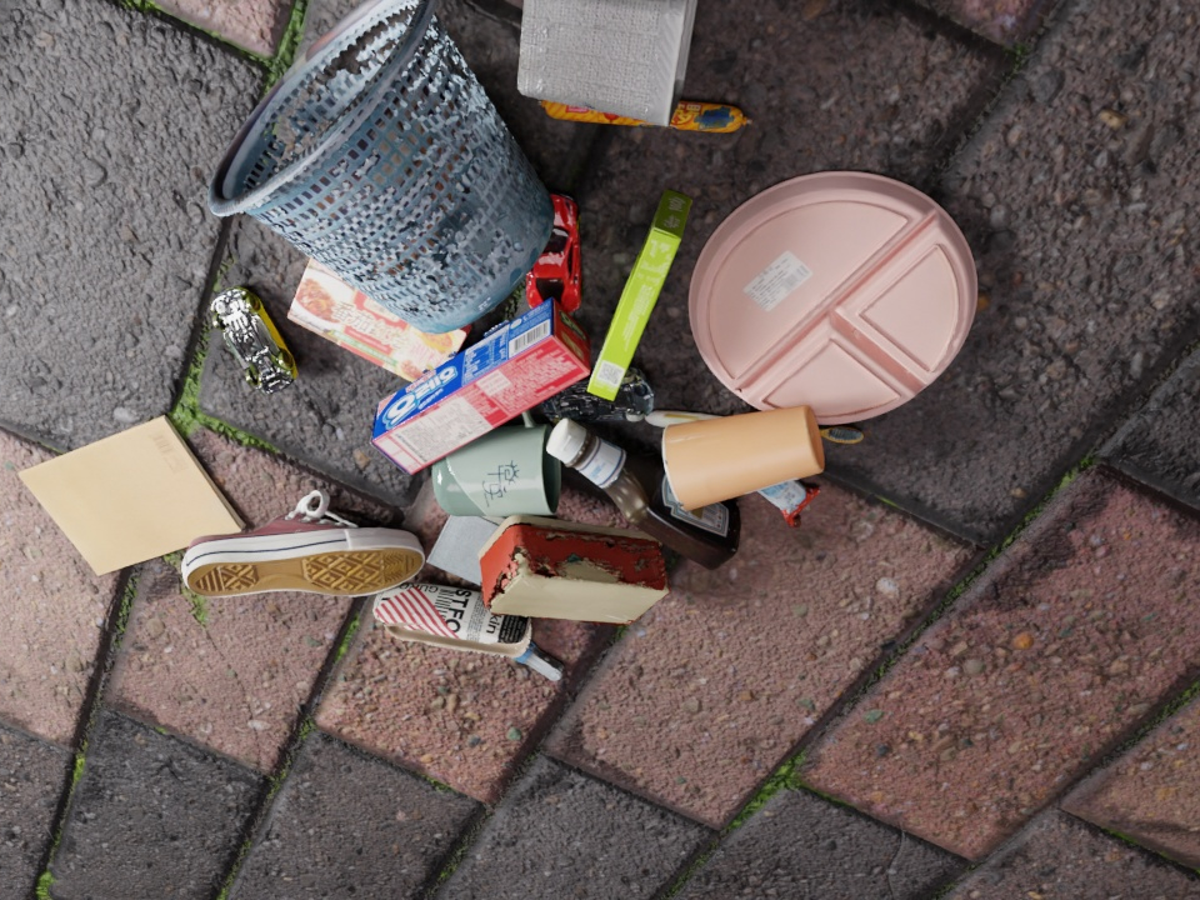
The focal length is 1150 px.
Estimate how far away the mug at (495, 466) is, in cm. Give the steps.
Opposite edges: (430, 470), (562, 470)
Actual size ≈ 12.2 cm
Size in pixels = 562 - 430 = 132 px
Depth = focal length * actual size / size in pixels = 1150 * 12.2 / 132 = 106.3 cm
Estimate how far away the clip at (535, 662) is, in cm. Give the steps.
Opposite edges: (516, 657), (560, 680)
Actual size ≈ 5.4 cm
Size in pixels = sqrt((560 - 516)^2 + (680 - 657)^2) = 50 px
Depth = focal length * actual size / size in pixels = 1150 * 5.4 / 50 = 124.2 cm
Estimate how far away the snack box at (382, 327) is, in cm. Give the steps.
Opposite edges: (297, 286), (455, 353)
Actual size ≈ 15.4 cm
Size in pixels = sqrt((455 - 297)^2 + (353 - 286)^2) = 172 px
Depth = focal length * actual size / size in pixels = 1150 * 15.4 / 172 = 103.0 cm
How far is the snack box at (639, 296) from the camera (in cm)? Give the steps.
Opposite edges: (682, 193), (598, 396)
Actual size ≈ 17.9 cm
Size in pixels = sqrt((682 - 598)^2 + (396 - 193)^2) = 220 px
Depth = focal length * actual size / size in pixels = 1150 * 17.9 / 220 = 93.6 cm
